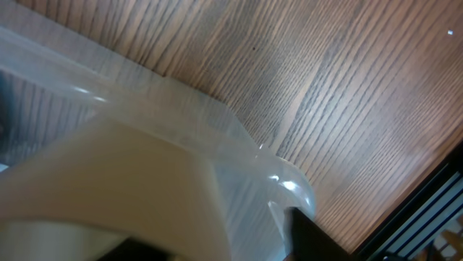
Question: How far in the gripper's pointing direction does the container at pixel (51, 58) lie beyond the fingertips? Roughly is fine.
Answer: 5 inches.

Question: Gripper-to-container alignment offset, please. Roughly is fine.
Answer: 6 inches left, then 2 inches up.

